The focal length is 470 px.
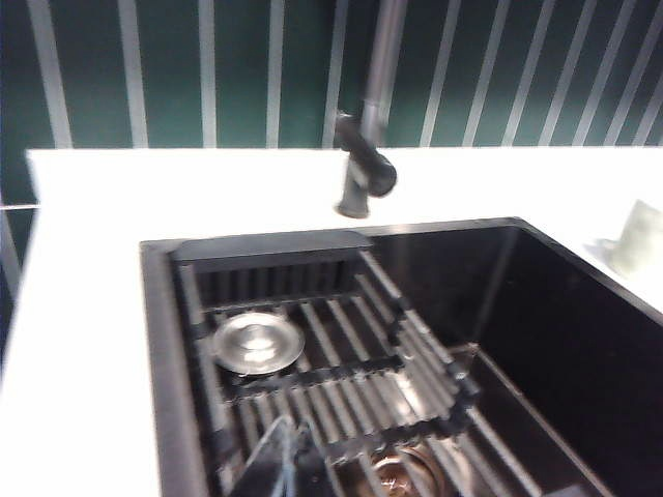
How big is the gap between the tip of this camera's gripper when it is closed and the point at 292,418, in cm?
32.8

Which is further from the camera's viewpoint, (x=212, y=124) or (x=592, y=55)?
(x=592, y=55)

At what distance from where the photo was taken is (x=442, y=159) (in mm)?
708

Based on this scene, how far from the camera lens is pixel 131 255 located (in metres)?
0.46

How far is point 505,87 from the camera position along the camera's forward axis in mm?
695

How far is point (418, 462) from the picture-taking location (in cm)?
39.1

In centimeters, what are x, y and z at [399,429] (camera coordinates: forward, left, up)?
(40.1, -5.0, -15.3)

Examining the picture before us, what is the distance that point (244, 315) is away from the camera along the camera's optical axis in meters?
0.49

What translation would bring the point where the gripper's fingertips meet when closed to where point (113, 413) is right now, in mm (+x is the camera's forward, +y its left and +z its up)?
(206, 135, -66)

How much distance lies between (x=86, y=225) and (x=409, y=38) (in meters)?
0.44

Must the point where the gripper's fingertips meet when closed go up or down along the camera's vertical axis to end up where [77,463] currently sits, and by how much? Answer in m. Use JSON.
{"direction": "down", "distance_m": 0.084}

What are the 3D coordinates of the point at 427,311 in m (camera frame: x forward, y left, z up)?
(0.653, -0.121, -0.086)

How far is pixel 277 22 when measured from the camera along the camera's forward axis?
1.739 feet

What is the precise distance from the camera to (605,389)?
0.53 m

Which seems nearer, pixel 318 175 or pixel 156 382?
pixel 156 382

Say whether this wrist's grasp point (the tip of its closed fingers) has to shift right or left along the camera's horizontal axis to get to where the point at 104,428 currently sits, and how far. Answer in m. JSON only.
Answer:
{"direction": "left", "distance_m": 0.136}

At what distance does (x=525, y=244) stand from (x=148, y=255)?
460 mm

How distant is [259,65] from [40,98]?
0.23m

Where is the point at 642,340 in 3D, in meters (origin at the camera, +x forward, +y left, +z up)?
(0.490, -0.314, -0.094)

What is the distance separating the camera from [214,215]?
1.829 feet

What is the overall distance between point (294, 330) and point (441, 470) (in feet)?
0.61

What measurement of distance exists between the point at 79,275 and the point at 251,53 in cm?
30.3

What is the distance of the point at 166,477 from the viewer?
0.27 m

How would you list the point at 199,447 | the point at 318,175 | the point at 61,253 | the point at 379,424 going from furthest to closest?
the point at 318,175
the point at 61,253
the point at 379,424
the point at 199,447

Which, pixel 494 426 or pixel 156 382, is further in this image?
pixel 494 426

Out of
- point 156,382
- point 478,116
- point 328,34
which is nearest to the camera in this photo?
point 156,382

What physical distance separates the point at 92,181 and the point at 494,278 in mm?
532
